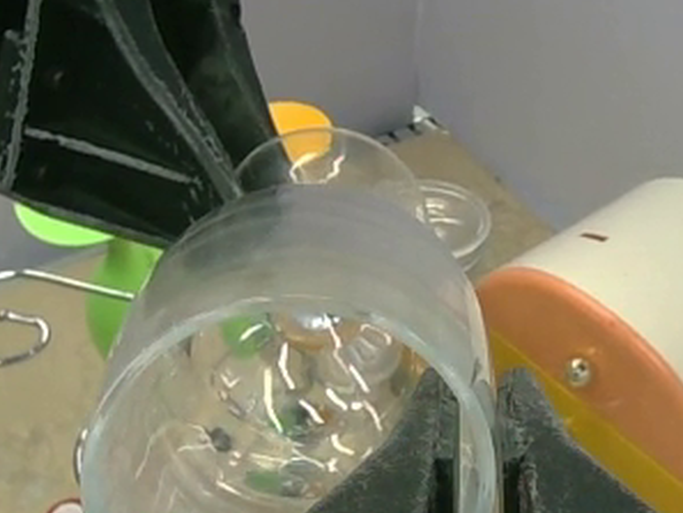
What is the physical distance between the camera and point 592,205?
90.4cm

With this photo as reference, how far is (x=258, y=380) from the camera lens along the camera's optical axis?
0.184m

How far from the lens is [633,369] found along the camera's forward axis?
531 mm

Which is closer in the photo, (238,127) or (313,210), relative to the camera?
(313,210)

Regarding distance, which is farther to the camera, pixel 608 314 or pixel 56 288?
pixel 56 288

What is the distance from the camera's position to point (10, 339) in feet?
2.869

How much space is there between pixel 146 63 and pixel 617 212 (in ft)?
1.455

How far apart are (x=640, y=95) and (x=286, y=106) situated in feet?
1.302

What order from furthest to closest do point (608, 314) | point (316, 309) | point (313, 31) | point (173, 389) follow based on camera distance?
point (313, 31), point (608, 314), point (173, 389), point (316, 309)

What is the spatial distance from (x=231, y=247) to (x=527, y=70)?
799 mm

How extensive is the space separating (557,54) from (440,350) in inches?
30.71

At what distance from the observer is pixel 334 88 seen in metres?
1.053

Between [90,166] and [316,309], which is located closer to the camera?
[316,309]

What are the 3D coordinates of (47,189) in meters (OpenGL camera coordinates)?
(-0.086, 0.020, -0.286)

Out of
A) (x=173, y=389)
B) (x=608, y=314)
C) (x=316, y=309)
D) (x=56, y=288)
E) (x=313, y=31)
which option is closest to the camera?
(x=316, y=309)

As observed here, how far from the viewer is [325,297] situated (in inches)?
5.90

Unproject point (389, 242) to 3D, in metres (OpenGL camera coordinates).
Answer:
(0.009, 0.003, -0.171)

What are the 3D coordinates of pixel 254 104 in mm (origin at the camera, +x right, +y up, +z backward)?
(-28, 50, -306)

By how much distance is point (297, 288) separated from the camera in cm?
15.3

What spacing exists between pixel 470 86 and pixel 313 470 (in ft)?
2.896

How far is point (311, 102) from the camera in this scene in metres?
1.048

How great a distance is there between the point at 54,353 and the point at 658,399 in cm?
56.0

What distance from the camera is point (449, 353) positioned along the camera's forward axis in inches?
5.65
